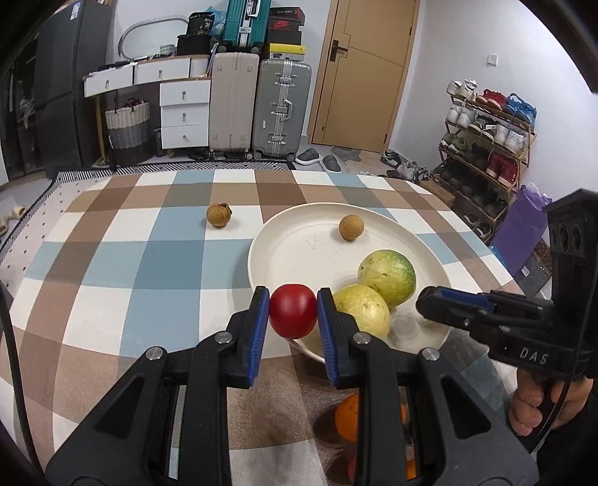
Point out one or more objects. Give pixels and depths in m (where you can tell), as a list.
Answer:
- checked tablecloth [130, 280]: 0.170 m
- red tomato [292, 315]: 0.120 m
- shoe rack [486, 146]
- white plate [284, 258]: 0.219 m
- orange [347, 419]: 0.091 m

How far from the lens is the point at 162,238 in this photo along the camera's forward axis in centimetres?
21.9

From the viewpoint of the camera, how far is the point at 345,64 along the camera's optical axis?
1.609 m

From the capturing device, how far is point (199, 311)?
0.165 m

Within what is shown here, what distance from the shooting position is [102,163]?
1239 mm

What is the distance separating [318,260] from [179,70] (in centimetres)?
150.8

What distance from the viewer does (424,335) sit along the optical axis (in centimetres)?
16.1

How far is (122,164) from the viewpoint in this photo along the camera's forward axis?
126.5 centimetres

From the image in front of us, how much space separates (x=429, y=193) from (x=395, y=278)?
37.4 cm

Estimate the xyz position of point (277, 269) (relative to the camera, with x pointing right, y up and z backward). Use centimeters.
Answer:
(-1.4, -3.2, -20.6)

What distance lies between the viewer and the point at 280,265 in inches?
8.33

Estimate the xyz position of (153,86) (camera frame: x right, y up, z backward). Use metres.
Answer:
(-1.085, 1.153, -1.266)

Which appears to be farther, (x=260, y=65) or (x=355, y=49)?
(x=355, y=49)

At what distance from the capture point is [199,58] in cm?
104.9

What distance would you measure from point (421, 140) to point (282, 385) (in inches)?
90.40

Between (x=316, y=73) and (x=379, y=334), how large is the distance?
82.97 inches

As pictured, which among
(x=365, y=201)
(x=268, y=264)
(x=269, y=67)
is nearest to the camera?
(x=268, y=264)

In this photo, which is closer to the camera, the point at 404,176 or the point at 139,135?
the point at 139,135
